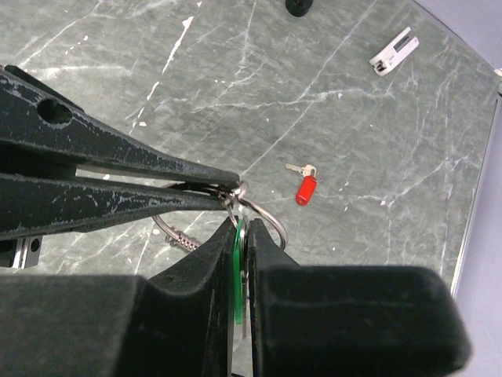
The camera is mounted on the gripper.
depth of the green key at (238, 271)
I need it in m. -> 0.116
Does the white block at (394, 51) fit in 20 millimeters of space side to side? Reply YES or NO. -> NO
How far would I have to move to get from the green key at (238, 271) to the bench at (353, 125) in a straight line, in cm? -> 45.4
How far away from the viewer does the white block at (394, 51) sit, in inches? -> 20.6
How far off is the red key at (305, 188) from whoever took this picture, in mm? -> 469
